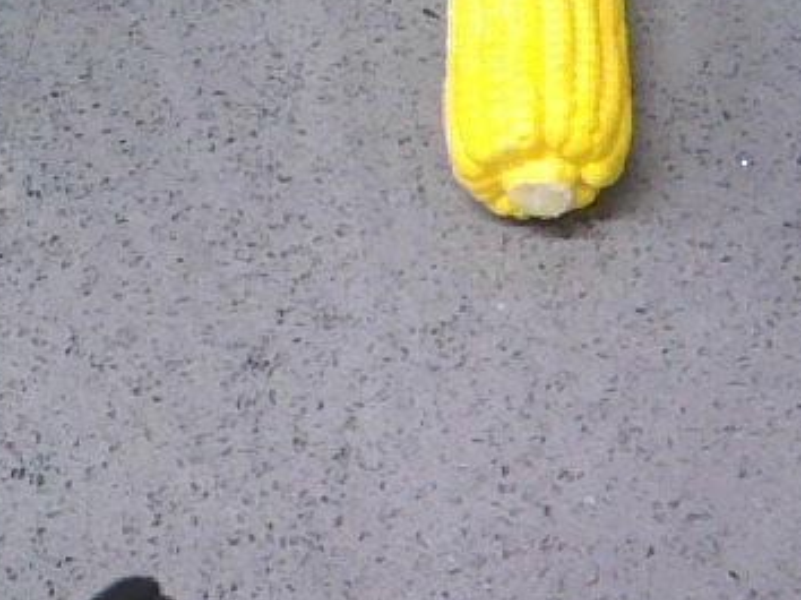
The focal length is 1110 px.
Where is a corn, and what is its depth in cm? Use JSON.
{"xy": [537, 87], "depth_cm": 29.2}
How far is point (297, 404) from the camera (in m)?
0.293
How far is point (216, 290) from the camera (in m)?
0.309
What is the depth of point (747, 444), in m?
0.289
